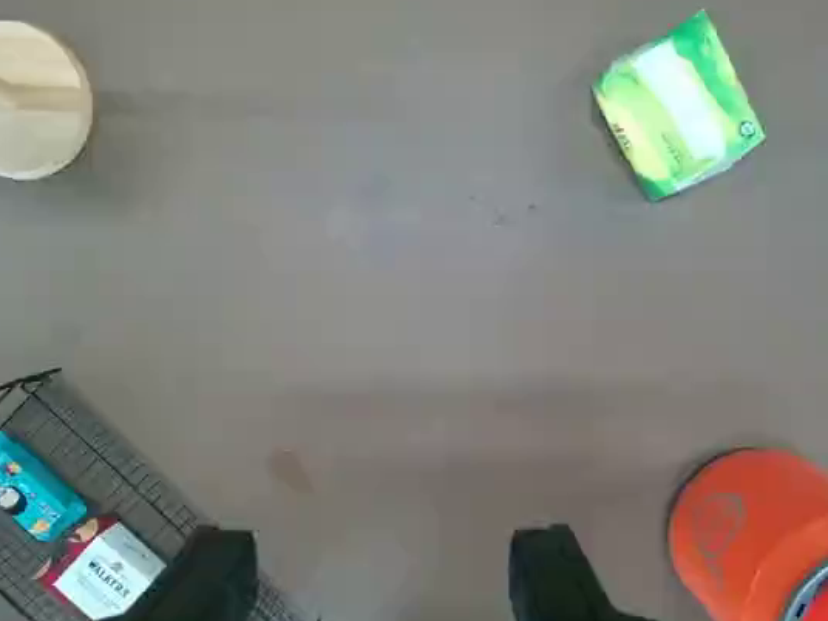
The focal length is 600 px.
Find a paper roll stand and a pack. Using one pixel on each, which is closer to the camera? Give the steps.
Paper roll stand: at (13, 81), depth ≈ 58.9 cm
Pack: at (677, 107), depth ≈ 52.4 cm
Depths: 52.4 < 58.9
Answer: pack
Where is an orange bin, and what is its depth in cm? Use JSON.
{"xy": [768, 536], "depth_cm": 48.4}
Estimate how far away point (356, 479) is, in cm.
64.3
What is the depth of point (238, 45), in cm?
58.8
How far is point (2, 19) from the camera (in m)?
0.59
